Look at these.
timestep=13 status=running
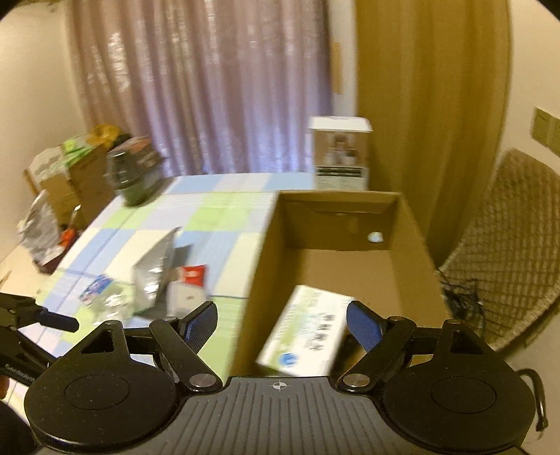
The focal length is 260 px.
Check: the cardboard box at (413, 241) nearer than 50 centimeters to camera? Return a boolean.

True

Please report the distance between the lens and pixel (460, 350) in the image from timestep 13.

It's about 7.0 centimeters away.

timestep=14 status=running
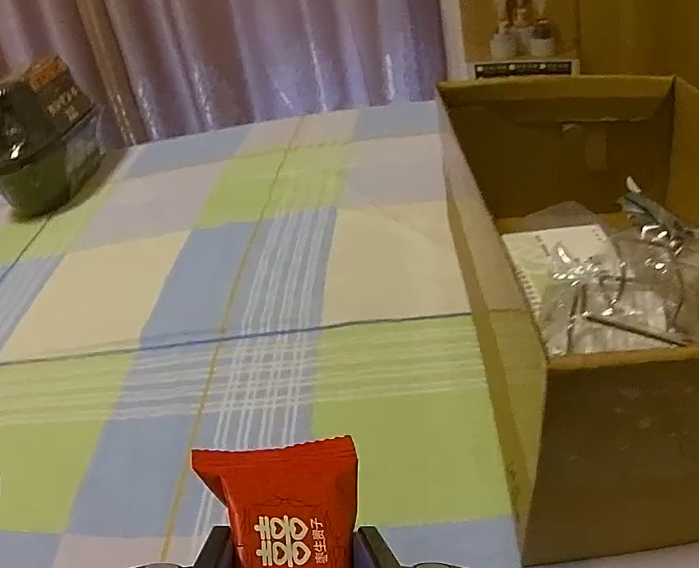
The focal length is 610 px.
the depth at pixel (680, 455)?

Roughly 20.3 centimeters from the viewpoint.

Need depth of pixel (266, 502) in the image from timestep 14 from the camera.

Depth: 12.6 centimeters.

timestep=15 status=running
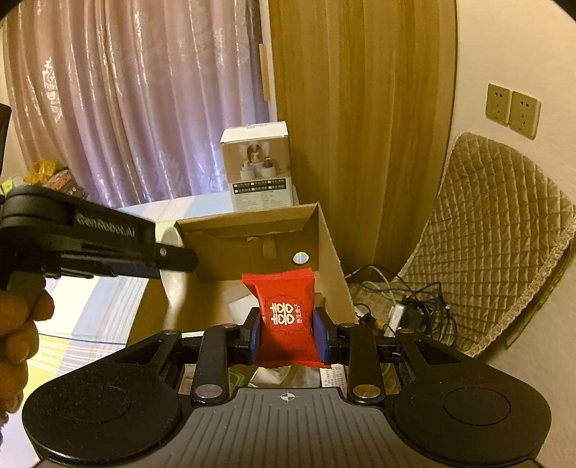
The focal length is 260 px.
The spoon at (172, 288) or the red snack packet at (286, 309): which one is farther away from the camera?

Farther: the spoon

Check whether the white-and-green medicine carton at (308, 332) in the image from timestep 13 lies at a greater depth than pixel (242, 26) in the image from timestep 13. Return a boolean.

False

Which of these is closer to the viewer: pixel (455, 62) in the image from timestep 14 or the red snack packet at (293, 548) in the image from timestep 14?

the red snack packet at (293, 548) in the image from timestep 14

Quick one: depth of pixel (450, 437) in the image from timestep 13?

Depth: 3.3 centimeters.

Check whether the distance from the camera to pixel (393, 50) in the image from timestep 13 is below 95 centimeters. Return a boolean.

True

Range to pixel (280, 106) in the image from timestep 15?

Roughly 54.8 centimeters.

